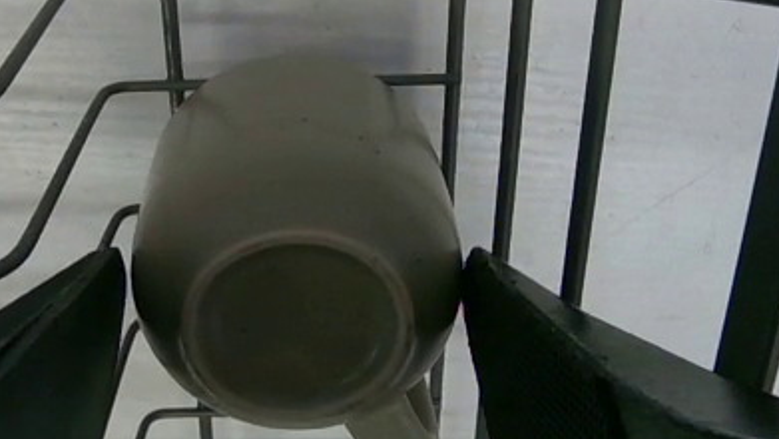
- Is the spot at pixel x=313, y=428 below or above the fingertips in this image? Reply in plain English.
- In the image, the spot at pixel x=313, y=428 is below the fingertips.
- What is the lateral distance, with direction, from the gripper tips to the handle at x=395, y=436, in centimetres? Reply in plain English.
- For the fingers to line up with the handle at x=395, y=436, the hand should shift 2.1 cm right.
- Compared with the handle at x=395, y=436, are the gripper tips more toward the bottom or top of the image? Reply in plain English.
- The gripper tips are closer to the top edge than the handle at x=395, y=436.
